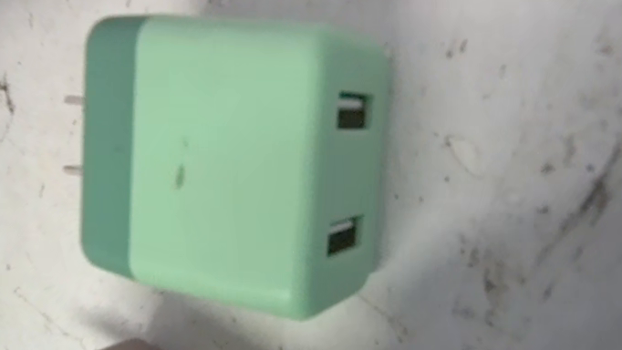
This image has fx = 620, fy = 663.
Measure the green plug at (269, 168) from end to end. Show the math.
Physical span ≈ 4.9 cm
Opposite edges: (83, 158), (381, 175)
Span in the image = √((381 - 83)² + (175 - 158)²) = 298 px
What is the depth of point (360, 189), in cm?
9.8
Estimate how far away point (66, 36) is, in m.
0.143
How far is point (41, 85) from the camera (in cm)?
14.9
